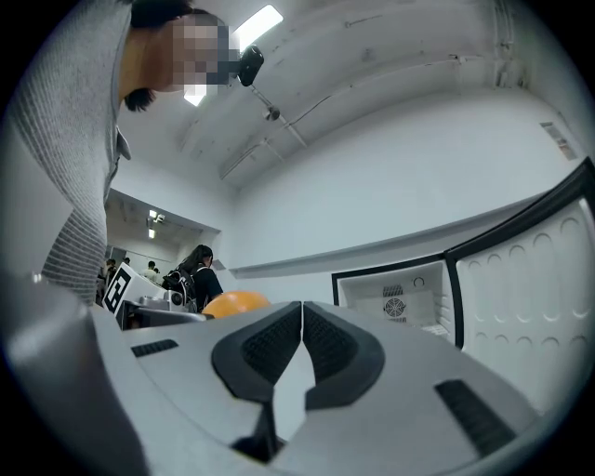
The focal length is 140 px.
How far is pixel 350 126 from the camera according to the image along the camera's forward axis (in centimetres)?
151.7

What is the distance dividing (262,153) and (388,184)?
6.264 ft

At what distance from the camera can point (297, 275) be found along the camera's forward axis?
1.509 meters

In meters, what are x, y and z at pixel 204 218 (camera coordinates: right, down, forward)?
(-1.619, -0.275, 2.089)

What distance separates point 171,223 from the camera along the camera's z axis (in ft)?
13.202

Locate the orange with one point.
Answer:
(235, 303)

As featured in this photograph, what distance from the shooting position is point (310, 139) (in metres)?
1.832

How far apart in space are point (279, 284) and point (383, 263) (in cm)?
115.9

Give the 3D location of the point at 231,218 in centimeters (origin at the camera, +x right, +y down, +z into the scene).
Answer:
(-131.7, -29.3, 250.6)

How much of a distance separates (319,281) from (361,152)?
56.23 inches

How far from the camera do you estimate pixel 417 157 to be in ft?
3.128

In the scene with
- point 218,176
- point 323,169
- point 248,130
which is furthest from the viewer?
point 218,176

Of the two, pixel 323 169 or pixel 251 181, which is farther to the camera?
pixel 251 181

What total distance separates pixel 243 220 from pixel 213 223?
537 mm

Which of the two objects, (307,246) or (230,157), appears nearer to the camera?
(307,246)

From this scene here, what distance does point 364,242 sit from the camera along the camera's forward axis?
42.92 inches

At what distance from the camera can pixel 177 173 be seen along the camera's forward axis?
70.38 inches

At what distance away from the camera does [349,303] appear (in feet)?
1.764
